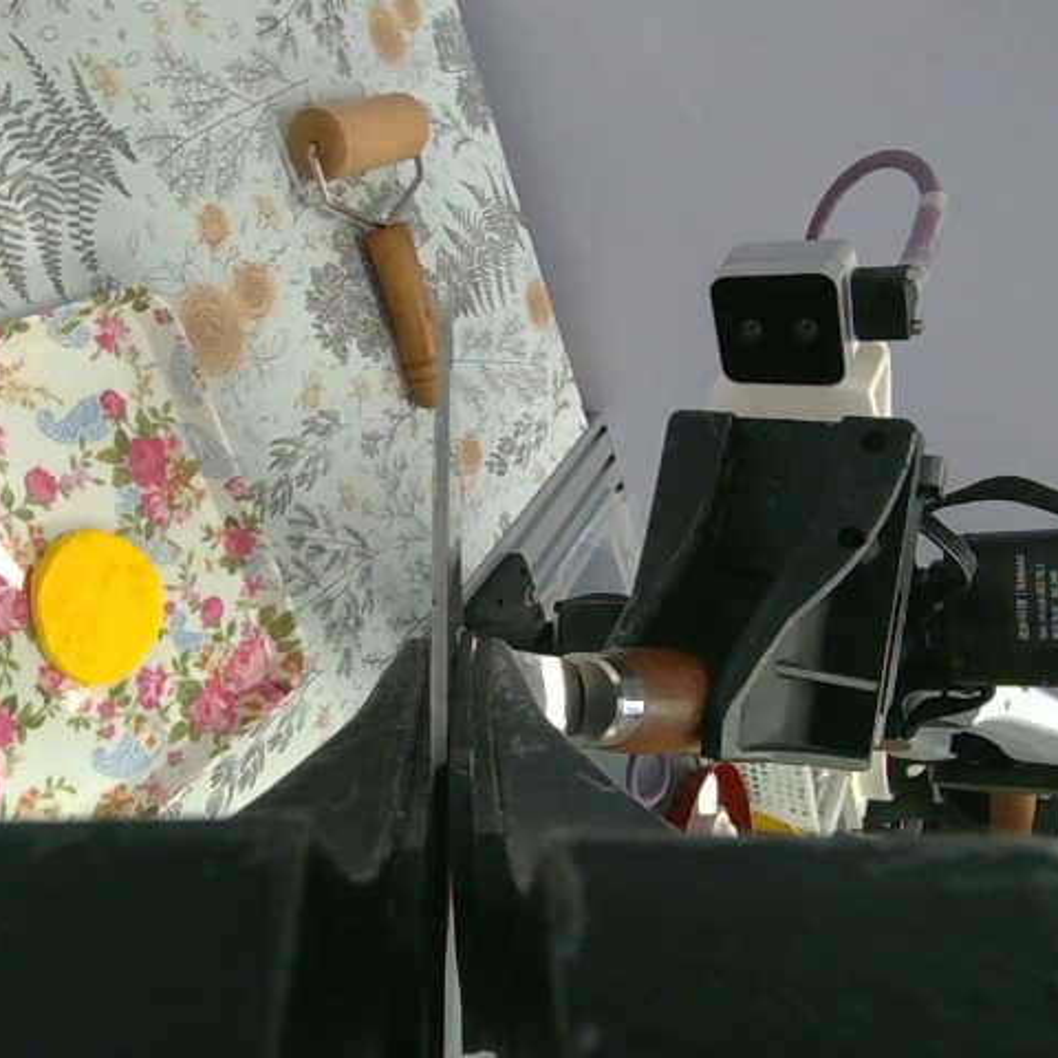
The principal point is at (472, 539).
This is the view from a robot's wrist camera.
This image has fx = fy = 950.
Q1. What is the position of the neat round yellow dumpling wrapper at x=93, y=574 expressed in the camera frame? Axes: x right, y up, z backward. Answer in cm.
A1. -16.0, -1.5, -40.0

